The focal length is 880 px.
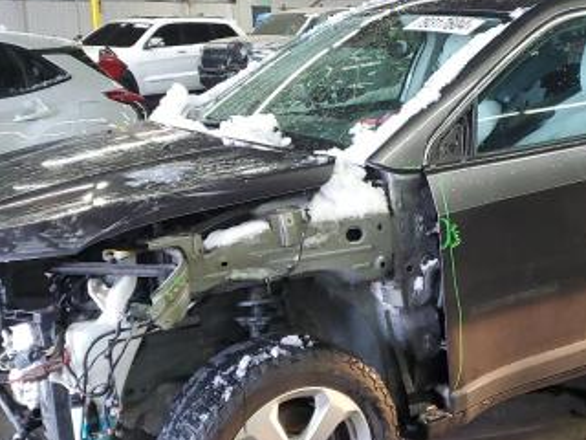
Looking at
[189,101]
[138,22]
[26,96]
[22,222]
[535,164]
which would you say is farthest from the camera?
[138,22]

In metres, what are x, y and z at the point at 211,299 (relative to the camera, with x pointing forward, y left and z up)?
(2.74, 0.25, -0.25)

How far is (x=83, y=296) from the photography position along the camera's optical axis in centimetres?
264

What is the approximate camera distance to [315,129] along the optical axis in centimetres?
315

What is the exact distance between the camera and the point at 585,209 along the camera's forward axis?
2.92 meters

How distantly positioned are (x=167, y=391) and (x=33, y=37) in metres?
3.80

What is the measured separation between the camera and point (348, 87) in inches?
137

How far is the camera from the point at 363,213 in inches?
103

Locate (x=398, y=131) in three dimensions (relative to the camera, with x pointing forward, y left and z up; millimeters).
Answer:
(2719, -329, 277)

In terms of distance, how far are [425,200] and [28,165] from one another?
52.5 inches

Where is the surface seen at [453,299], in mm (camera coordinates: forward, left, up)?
(2697, -501, -249)

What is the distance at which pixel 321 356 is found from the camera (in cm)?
256

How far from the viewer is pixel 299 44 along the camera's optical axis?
3.93m

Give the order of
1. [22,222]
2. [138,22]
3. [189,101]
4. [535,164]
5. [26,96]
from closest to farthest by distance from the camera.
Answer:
[22,222] < [535,164] < [189,101] < [26,96] < [138,22]

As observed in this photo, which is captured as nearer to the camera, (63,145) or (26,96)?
(63,145)

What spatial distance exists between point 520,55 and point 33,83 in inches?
150

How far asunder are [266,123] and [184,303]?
101 centimetres

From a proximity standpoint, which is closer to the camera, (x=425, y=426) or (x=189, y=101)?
(x=425, y=426)

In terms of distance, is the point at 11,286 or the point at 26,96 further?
the point at 26,96

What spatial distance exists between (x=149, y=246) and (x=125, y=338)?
0.27 m

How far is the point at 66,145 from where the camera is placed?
332 cm

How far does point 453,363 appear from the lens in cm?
275

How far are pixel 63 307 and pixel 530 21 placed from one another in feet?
5.81
